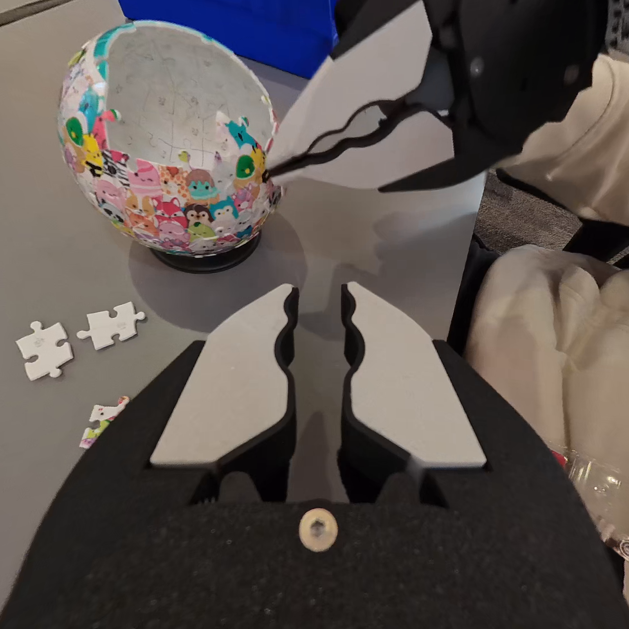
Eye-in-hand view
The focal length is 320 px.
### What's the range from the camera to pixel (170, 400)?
approximately 7.6 cm

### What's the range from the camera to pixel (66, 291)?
approximately 22.7 cm

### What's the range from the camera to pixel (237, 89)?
approximately 16.9 cm

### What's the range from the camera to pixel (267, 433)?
approximately 6.8 cm

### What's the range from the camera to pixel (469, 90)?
approximately 13.7 cm

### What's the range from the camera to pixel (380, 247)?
approximately 28.2 cm

